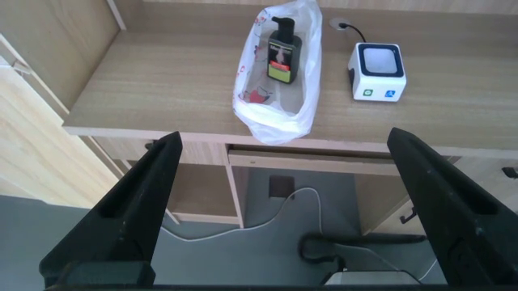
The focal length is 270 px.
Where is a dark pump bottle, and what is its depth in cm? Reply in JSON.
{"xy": [285, 43], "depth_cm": 51.8}
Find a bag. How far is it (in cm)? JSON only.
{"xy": [279, 114], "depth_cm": 44.3}
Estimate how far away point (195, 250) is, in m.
1.079
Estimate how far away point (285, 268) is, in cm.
104.1
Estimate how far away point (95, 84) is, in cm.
59.3
